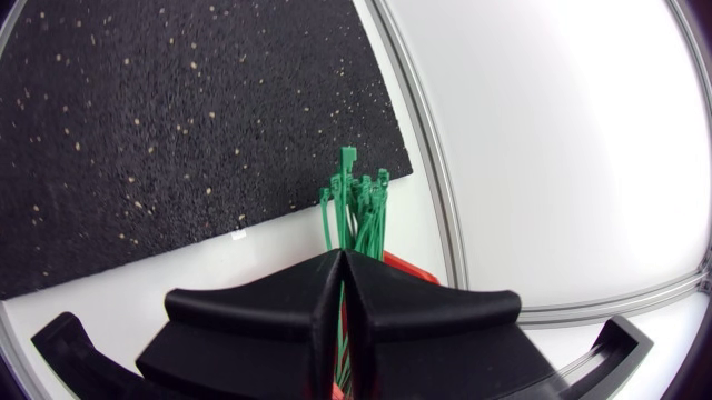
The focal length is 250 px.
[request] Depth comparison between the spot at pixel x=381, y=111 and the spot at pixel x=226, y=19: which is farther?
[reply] The spot at pixel x=381, y=111
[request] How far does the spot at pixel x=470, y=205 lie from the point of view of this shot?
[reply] 19.3 inches
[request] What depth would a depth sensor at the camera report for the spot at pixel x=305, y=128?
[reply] 11.0 inches
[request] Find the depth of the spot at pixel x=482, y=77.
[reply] 16.4 inches
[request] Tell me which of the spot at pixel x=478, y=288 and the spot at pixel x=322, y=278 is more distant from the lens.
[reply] The spot at pixel x=478, y=288
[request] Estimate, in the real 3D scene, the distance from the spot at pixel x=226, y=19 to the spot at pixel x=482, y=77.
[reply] 17.9 inches
